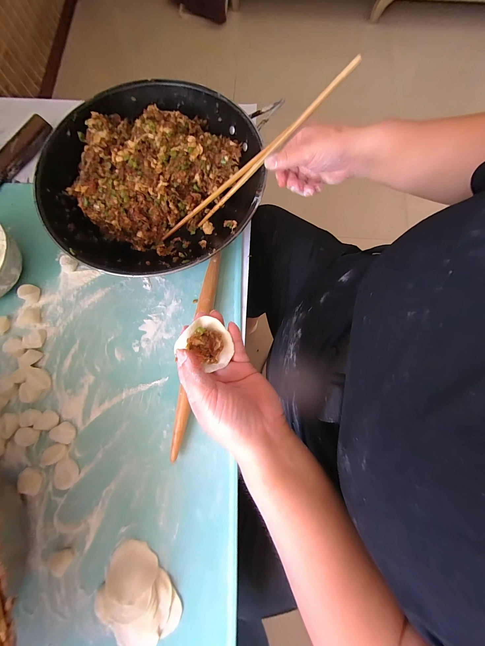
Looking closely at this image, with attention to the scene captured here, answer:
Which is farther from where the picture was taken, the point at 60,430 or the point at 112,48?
the point at 112,48

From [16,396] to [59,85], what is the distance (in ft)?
5.713

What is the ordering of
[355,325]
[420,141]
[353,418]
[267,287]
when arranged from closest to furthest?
[353,418] → [355,325] → [420,141] → [267,287]

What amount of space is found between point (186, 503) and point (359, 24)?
223.2 centimetres

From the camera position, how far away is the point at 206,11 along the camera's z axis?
4.649 ft

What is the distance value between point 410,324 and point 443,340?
0.070 feet

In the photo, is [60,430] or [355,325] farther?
[60,430]

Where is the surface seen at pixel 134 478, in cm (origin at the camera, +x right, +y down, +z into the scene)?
(-14.8, 21.3, 33.2)

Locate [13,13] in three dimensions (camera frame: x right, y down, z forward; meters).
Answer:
(-1.002, -1.355, 1.060)

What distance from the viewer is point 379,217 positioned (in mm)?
1026

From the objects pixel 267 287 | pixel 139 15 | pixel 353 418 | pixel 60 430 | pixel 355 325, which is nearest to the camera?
pixel 353 418

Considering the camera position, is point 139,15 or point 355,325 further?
point 139,15

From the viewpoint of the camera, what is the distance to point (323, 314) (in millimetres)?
313

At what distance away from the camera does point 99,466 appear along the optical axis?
0.337 m

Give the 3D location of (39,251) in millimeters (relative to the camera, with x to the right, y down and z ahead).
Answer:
(-336, -118, 400)

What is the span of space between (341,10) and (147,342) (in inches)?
80.96

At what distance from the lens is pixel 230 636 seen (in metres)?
0.303

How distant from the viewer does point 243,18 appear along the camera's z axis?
134.6 centimetres

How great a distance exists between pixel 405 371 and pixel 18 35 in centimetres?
196.8

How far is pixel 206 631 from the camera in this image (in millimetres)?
301

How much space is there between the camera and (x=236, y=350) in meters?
0.250

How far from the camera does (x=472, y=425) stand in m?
0.127

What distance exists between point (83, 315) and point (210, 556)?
390 millimetres
